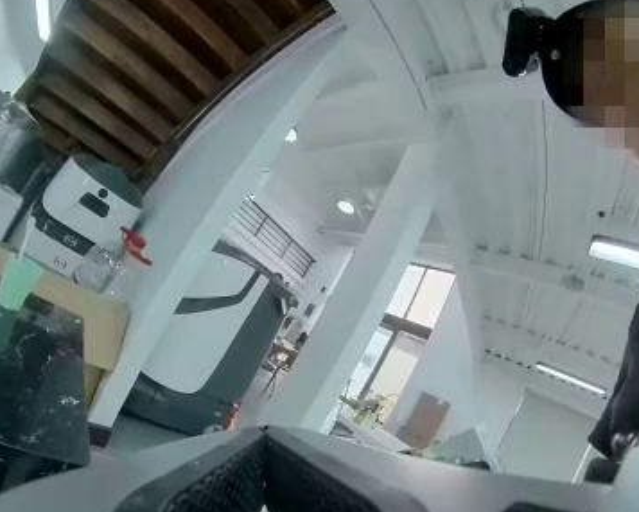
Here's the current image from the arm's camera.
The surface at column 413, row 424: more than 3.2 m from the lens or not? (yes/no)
yes
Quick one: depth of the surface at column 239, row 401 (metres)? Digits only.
1.38
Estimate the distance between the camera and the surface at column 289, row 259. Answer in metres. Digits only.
6.77
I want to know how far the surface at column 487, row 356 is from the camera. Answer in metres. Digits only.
5.41
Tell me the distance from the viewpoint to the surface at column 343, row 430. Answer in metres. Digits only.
1.82
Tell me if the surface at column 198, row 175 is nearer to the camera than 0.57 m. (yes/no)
no
